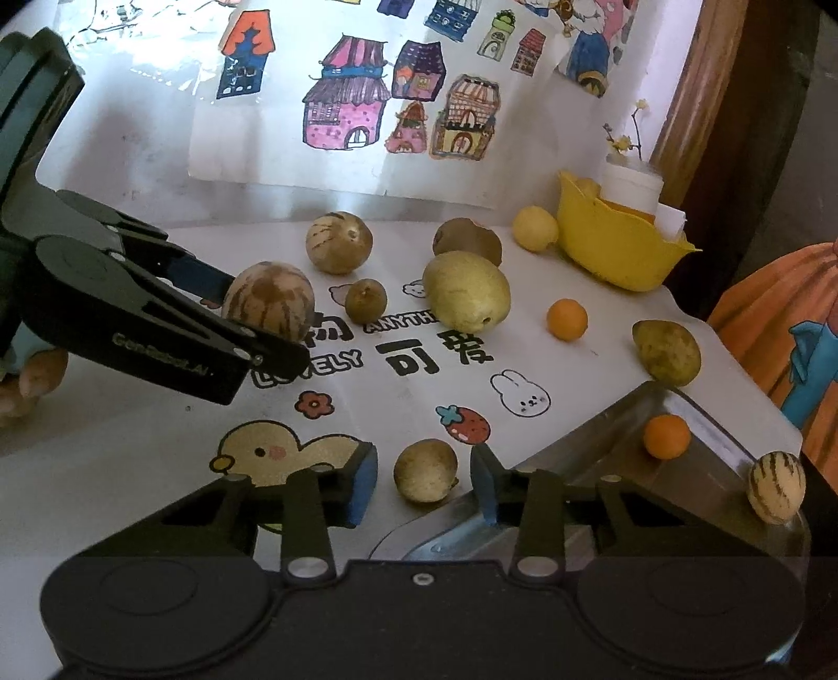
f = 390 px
* **proximity winner the metal tray near (576, 461) vs the yellow bowl near (613, 257):** the metal tray
* **lens-to-small brown fruit near (426, 471) distance:** 15.1 cm
* **the big yellow-green fruit near (466, 298) distance from lens:** 24.4 cm
* **width of the small brown fruit near (426, 471):** 2.6 cm
